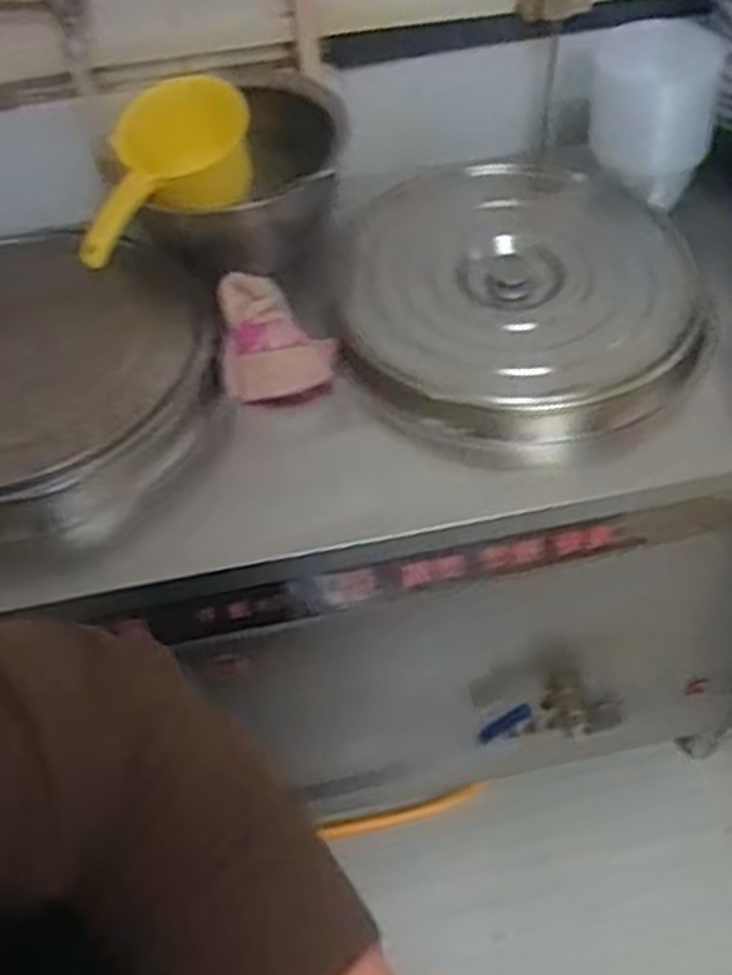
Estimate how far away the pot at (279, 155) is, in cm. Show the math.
Edges: (322, 84), (201, 268)
Physical size ≈ 26.8 cm
Size in pixels = √((322 - 201)² + (268 - 84)²) = 220 px
Focal length ≈ 990 px
Distance = focal length · physical size / size in pixels = 990 · 26.8 / 220 = 120.6 cm
